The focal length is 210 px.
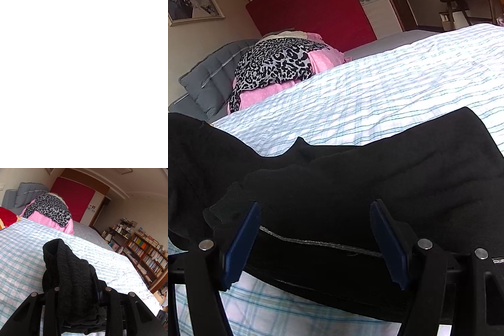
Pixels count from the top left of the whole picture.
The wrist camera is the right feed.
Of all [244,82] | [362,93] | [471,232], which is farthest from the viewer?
[244,82]

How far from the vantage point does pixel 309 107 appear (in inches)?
22.38

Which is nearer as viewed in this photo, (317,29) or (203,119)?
(203,119)

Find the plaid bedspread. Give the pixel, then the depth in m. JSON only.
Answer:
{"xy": [433, 83], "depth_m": 0.363}

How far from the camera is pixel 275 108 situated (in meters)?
0.67

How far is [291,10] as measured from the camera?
9.125 feet

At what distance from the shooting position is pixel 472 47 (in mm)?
416

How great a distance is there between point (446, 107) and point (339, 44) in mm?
3484

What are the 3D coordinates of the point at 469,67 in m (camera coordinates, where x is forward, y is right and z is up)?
(0.345, 0.302, 0.208)

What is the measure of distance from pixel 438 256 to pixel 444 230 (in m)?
0.06

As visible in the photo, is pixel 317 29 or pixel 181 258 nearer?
pixel 181 258

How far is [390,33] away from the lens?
3176 mm

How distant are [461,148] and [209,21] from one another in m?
2.93

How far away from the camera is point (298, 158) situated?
1.008ft

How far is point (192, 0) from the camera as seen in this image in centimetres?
138.9

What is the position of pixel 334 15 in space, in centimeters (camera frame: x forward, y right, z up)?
(281.6, 4.8, 256.0)

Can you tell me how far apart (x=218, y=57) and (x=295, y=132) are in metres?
1.76

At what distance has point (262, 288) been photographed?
0.15 metres
